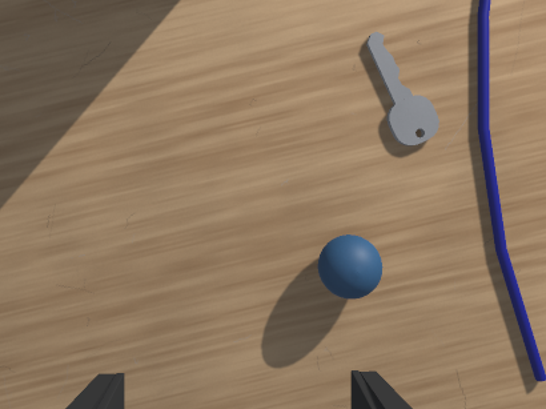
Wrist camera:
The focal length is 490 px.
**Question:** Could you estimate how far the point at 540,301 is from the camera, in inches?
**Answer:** It's about 9.0 in away.

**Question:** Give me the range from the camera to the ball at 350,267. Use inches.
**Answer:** Maybe 7.7 in.

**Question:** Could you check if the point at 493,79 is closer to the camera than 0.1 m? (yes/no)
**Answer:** No

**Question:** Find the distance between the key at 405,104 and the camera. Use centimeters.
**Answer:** It's 21.4 cm away.

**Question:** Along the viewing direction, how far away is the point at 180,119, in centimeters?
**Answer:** It's about 21.1 cm away.

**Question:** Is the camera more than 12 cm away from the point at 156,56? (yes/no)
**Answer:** Yes

